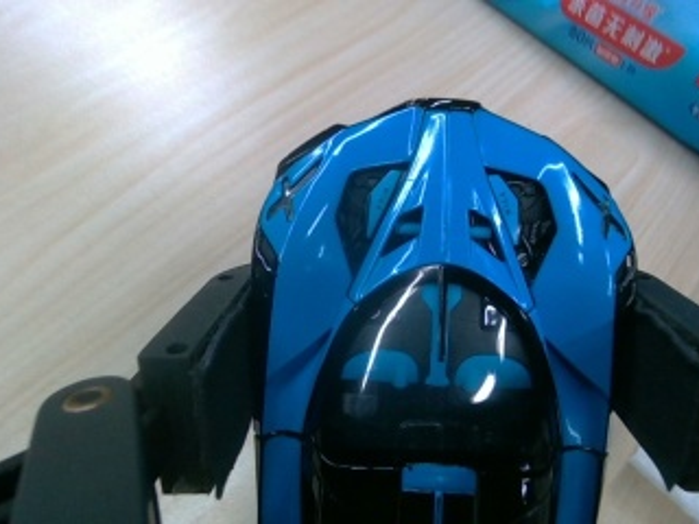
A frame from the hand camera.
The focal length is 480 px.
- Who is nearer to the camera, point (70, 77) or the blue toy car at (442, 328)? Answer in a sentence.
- The blue toy car at (442, 328) sits closer.
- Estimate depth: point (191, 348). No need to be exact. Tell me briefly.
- Roughly 7 centimeters.
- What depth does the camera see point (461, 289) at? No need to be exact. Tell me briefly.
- Close to 7 centimeters.
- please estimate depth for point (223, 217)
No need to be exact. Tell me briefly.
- 18 centimeters.
